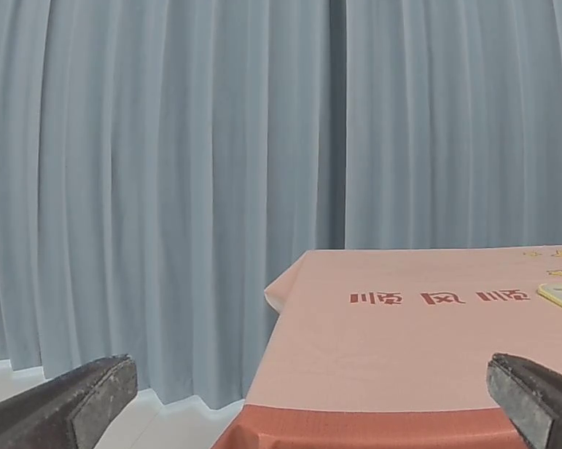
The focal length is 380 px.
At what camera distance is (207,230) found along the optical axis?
1.305 metres

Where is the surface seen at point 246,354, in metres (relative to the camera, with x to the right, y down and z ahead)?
(-0.131, 0.486, 1.379)

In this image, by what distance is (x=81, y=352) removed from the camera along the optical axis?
57.48 inches

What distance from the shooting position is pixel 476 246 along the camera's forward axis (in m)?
1.196

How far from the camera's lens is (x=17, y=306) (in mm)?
1497

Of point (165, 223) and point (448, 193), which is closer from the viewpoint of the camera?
point (448, 193)

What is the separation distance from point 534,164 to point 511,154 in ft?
0.300

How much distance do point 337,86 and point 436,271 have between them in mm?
817

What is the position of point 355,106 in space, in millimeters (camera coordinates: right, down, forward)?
(241, -381, 1163)

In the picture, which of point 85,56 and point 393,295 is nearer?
point 393,295

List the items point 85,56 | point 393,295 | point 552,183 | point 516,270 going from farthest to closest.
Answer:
point 85,56
point 552,183
point 516,270
point 393,295

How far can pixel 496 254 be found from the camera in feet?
2.213

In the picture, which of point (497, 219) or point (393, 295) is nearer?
point (393, 295)

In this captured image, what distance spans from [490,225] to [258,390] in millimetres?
1180

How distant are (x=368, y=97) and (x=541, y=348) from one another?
1.032 metres

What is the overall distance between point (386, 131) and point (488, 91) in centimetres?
38.9

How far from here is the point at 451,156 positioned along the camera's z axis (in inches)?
46.87

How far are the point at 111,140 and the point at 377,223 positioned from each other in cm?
101.8

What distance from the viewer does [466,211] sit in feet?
3.865

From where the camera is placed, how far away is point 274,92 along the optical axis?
1208 mm

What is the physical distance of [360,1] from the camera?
3.675 ft

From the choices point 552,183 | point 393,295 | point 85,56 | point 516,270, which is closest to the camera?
point 393,295

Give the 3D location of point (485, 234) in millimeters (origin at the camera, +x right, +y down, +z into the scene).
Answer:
(700, 48, 1191)
